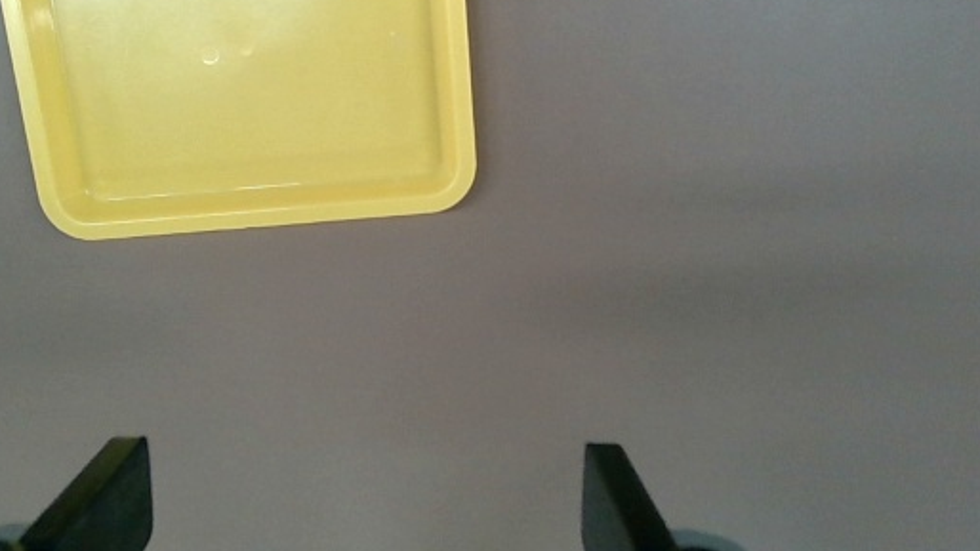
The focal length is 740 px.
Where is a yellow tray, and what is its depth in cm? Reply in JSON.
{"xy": [237, 31], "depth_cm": 56.0}
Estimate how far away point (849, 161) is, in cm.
57.8
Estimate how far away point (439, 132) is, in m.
0.576
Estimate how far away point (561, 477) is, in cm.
63.4
